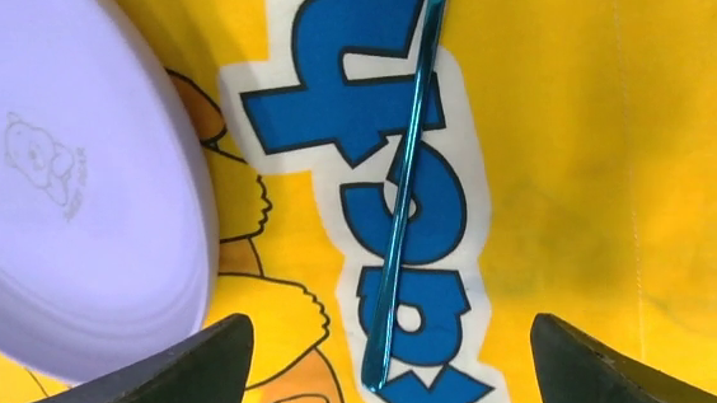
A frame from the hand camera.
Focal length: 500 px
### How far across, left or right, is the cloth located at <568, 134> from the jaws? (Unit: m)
0.051 metres to the right, approximately.

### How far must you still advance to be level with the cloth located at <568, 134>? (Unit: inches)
It's 1.4 inches.

